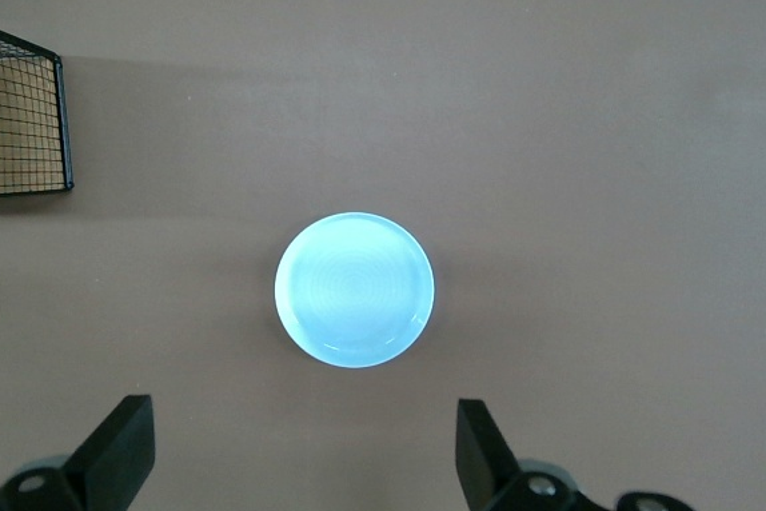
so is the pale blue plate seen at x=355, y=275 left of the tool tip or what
No
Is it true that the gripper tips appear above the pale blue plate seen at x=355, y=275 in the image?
No
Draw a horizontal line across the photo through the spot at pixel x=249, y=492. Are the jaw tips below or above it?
Above
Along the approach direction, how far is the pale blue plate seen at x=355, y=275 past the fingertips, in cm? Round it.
44 centimetres
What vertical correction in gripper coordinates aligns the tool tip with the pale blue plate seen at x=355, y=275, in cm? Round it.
5 centimetres down
